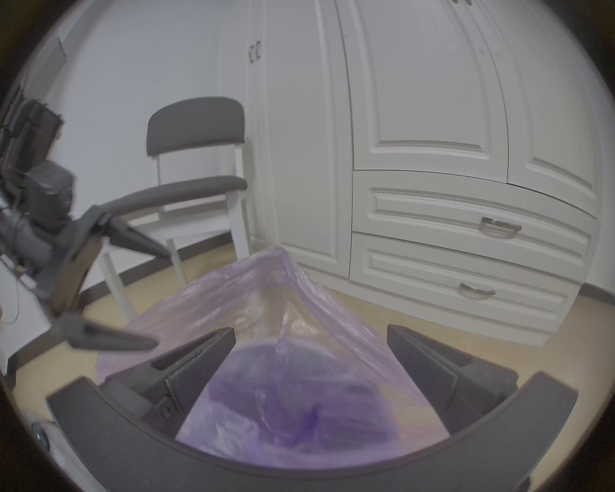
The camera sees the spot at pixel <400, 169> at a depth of 36.2 cm.
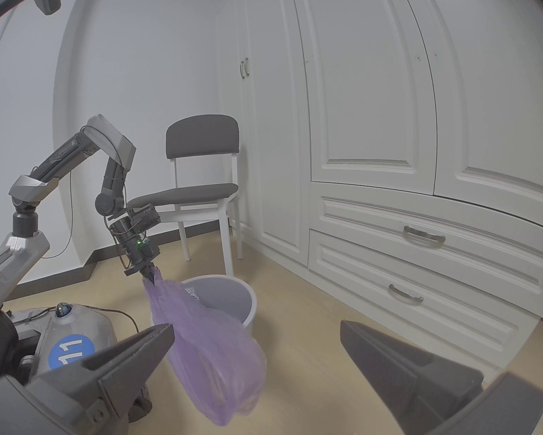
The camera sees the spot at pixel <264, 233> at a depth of 100.6 cm.
